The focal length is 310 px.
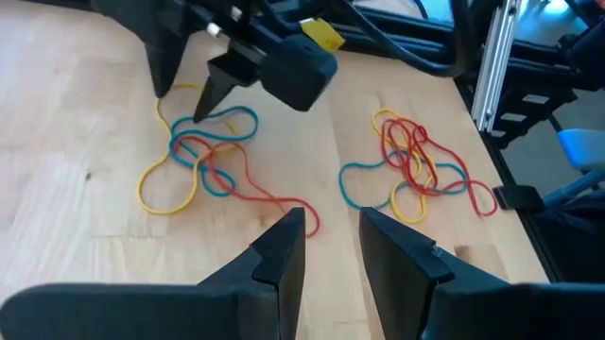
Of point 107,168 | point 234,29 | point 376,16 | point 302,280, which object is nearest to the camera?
point 302,280

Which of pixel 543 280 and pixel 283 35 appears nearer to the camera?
pixel 283 35

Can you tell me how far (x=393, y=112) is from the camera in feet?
1.122

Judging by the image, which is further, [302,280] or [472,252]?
[472,252]

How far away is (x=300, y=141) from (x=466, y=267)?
0.232 metres

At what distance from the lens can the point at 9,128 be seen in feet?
0.745

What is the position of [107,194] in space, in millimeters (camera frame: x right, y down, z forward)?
(-143, 15, 220)

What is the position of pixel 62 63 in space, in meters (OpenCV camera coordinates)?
(-0.215, -0.097, 0.269)

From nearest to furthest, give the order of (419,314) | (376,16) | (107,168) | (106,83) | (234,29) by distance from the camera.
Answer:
(419,314) → (234,29) → (107,168) → (106,83) → (376,16)

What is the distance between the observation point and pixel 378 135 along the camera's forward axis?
31.8cm

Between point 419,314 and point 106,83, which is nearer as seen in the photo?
point 419,314

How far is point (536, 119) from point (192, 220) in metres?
0.572

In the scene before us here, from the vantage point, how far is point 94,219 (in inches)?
8.23

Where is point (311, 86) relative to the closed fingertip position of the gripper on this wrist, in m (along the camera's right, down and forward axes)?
(-0.006, -0.071, 0.073)

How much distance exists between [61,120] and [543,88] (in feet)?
1.976

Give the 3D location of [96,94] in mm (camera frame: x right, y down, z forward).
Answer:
(-179, -67, 260)

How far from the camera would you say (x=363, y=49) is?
0.384 m

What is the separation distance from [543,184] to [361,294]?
1763 millimetres

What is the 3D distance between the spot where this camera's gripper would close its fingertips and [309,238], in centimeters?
13.5

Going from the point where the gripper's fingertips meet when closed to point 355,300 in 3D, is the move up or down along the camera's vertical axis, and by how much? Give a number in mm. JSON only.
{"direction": "down", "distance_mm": 75}

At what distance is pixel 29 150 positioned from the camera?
8.76 inches

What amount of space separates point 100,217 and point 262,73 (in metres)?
0.150

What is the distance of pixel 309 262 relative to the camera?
230 millimetres

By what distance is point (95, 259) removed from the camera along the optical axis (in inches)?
7.74

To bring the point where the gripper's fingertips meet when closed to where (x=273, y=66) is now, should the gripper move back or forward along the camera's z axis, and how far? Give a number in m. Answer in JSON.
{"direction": "forward", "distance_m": 0.074}

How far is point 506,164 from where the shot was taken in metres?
0.344

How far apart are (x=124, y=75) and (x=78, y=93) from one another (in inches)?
1.60
